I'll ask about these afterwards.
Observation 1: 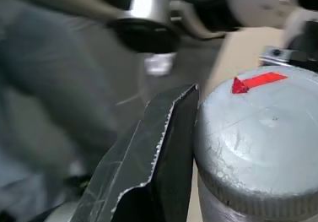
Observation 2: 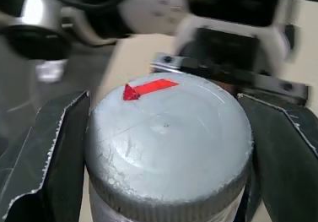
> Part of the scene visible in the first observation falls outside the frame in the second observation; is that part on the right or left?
Left
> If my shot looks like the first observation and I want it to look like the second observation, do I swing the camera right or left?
Right
